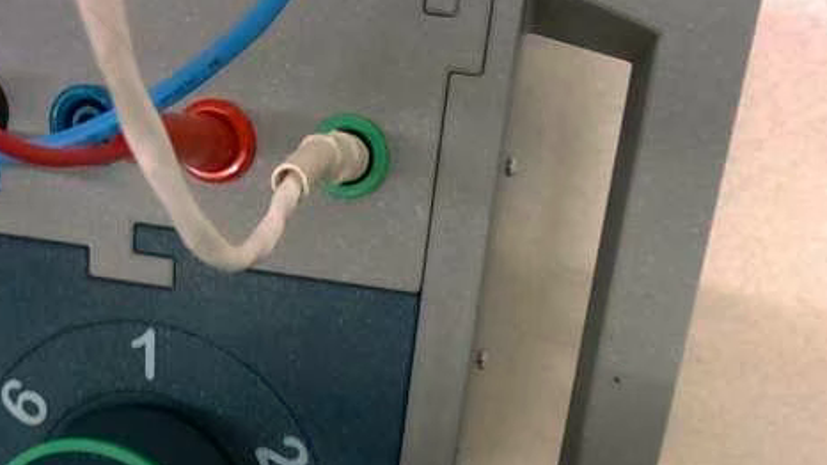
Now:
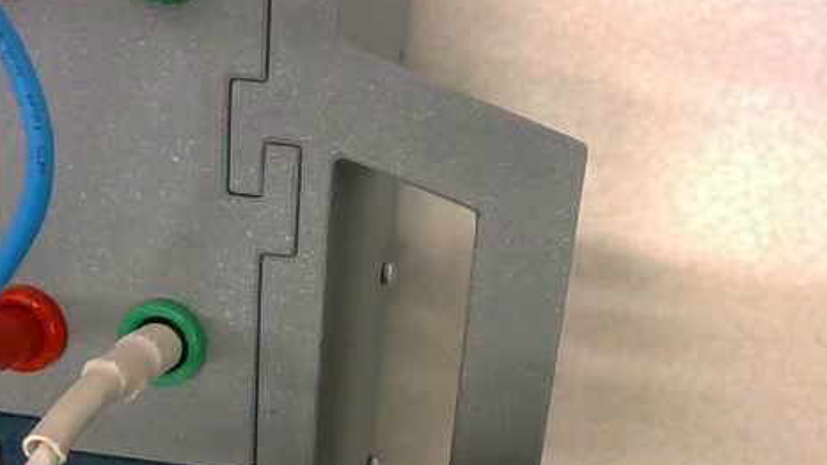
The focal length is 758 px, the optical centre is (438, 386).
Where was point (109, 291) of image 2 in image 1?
[298, 107]
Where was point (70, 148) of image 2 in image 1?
out of view
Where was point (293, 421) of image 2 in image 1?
[466, 233]
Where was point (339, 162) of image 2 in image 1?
out of view
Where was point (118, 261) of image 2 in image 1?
[314, 73]
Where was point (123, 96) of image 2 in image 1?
out of view
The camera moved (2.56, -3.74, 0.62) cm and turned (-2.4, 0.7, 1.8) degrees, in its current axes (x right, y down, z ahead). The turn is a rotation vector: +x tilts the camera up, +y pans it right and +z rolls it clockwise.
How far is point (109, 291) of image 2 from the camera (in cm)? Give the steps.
Match in image 1: (298, 107)
Lens distortion: small
Without the rotation = (298, 107) rotated by (2.4, -0.7, -1.8) degrees = (277, 74)
Shift in y = 74 − 291 = -217 px
Pixels from centre = 74 − 386 = -312 px
Depth = (focal length × move down − pixels from centre × move ahead) ÷ shift = (758 × (-3.74) − (-312) × 0.62) ÷ (-217) = (-2834.92 − (-193.44)) ÷ (-217) = -2641.48 ÷ (-217) = 12.2 cm
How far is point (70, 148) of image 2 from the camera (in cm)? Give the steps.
Match in image 1: out of view, so can't triangulate
Depth ≈ 11.2 cm
